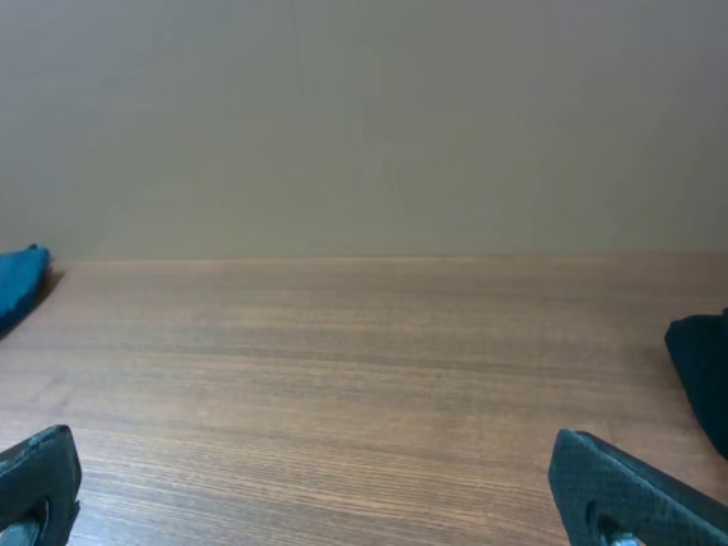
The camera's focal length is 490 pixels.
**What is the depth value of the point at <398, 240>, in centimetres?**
I'd say 63.1 centimetres.

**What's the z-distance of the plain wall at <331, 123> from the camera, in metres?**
The depth is 0.574 metres.

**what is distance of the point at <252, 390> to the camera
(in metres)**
Around 0.416 metres.

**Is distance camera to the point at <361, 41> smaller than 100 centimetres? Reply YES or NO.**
YES

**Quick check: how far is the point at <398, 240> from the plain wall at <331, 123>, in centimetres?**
It comes to 16.6 centimetres.

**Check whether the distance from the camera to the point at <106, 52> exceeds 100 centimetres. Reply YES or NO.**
NO

